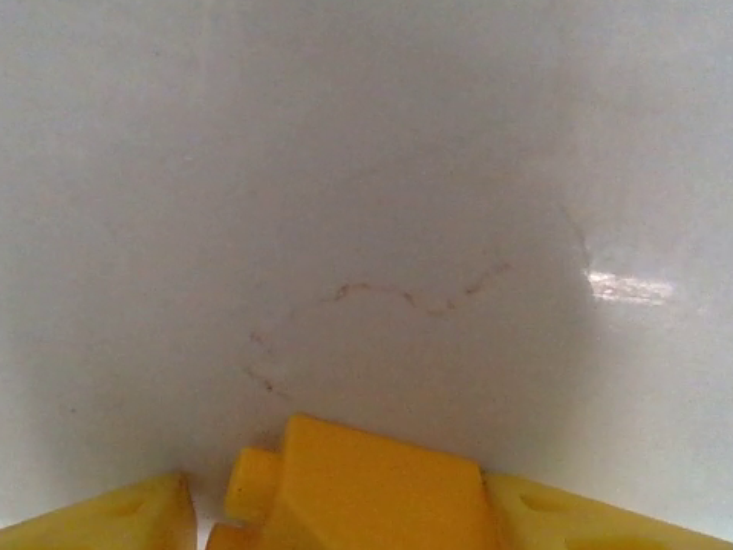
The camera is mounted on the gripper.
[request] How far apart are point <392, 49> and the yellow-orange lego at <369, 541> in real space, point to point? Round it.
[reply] Straight line: 2 inches.
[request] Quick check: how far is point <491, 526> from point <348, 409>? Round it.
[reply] Just about 1 inch.
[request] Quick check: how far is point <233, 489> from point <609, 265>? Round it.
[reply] Looks like 2 inches.
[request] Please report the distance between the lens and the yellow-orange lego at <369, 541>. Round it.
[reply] Looks like 3 inches.
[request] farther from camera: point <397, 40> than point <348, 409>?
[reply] nope
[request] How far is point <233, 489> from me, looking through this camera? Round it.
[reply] That's 3 inches.
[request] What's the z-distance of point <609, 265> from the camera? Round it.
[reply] Somewhere near 3 inches.
